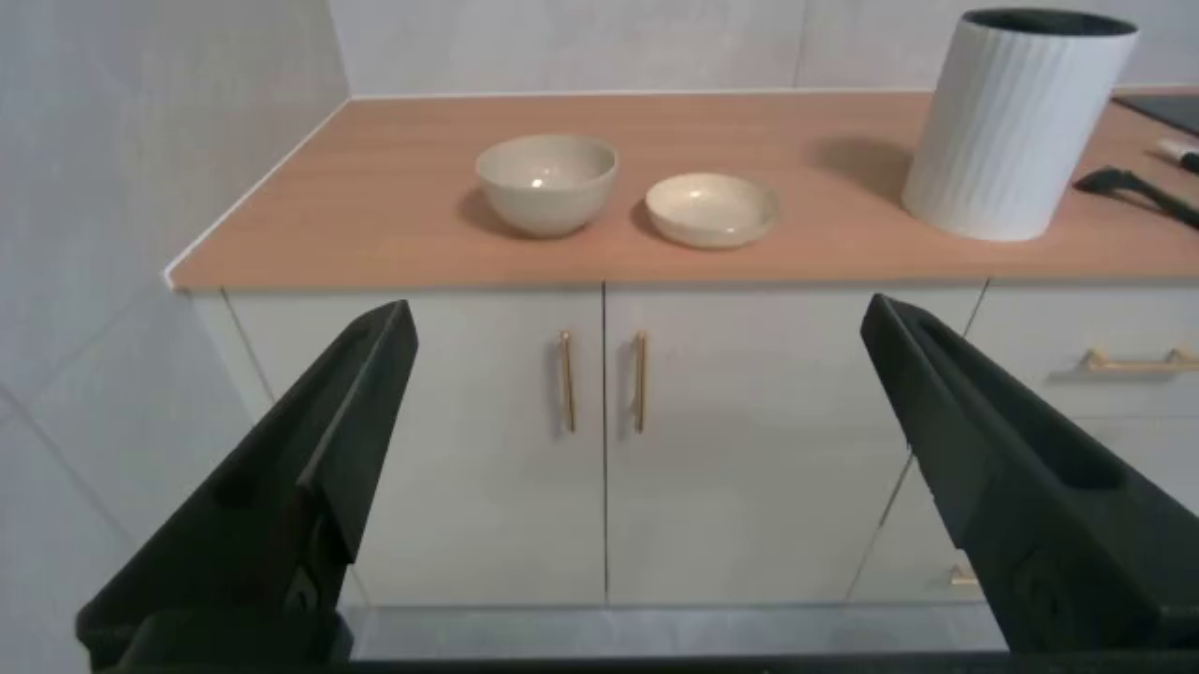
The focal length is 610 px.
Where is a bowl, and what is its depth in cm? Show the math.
Position in the image: (547, 197)
Opposite edges: (484, 186), (611, 186)
Span in pixels = 611 - 484 = 127 px
Actual span: about 11.9 cm
Distance from the camera = focal length * actual span / span in pixels = 610 * 11.9 / 127 = 57.2 cm
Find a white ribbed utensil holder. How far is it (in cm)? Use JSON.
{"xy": [1035, 62], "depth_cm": 51.9}
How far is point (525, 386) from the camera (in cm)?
70.0
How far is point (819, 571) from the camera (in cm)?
94.7
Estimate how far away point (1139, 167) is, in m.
0.788
